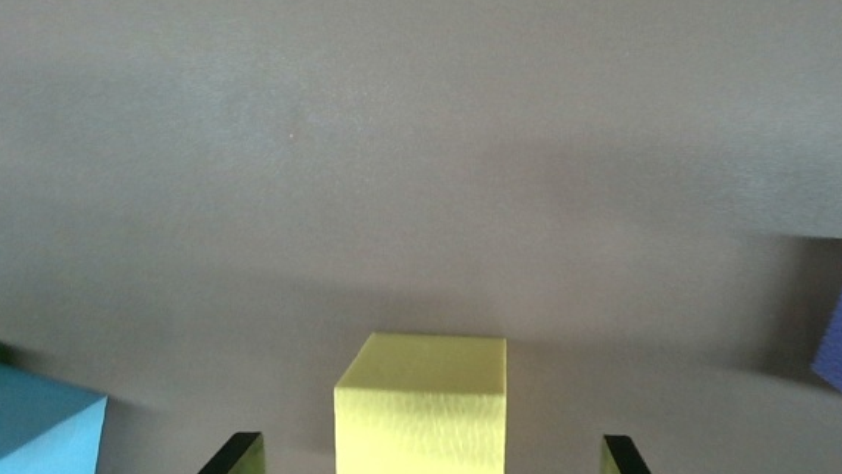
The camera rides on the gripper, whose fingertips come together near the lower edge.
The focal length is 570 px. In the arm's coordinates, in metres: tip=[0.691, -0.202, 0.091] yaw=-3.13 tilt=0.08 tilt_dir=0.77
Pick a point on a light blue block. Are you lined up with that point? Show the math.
Light blue block: pixel (40, 449)
Going straight down, the gripper lands at: (445, 415)
Gap right in the image: about -0.174 m
Gap up in the image: about -0.029 m
Image right, in the arm's axes = (cos(yaw), sin(yaw)) = (cos(-3.13), sin(-3.13)) = (-1.000, -0.012)
Image up, in the arm's axes = (-sin(yaw), cos(yaw)) = (0.012, -1.000)
Move = gap right * image right + gap up * image up = -0.174 * (-1.000, -0.012) + (-0.029) * (0.012, -1.000) = (0.174, 0.031) m
Target = tip + move = (0.691, -0.202) + (0.174, 0.031) = (0.865, -0.171) m
Length of the move = sqrt(0.174^2 + 0.031^2) = 0.177 m
Lined up (within 0.02 m)? 0.177 >= 0.02, so no
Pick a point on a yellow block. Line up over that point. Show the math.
Yellow block: pixel (421, 442)
Going straight down, the gripper lands at: (445, 415)
Gap right in the image: about -0.009 m
Gap up in the image: about -0.011 m
Image right, in the arm's axes = (cos(yaw), sin(yaw)) = (cos(-3.13), sin(-3.13)) = (-1.000, -0.012)
Image up, in the arm's axes = (-sin(yaw), cos(yaw)) = (0.012, -1.000)
Move = gap right * image right + gap up * image up = -0.009 * (-1.000, -0.012) + (-0.011) * (0.012, -1.000) = (0.009, 0.011) m
Target = tip + move = (0.691, -0.202) + (0.009, 0.011) = (0.700, -0.191) m
Length of the move = sqrt(0.009^2 + 0.011^2) = 0.014 m
Lined up already (within 0.02 m)? 0.014 < 0.02, so yes
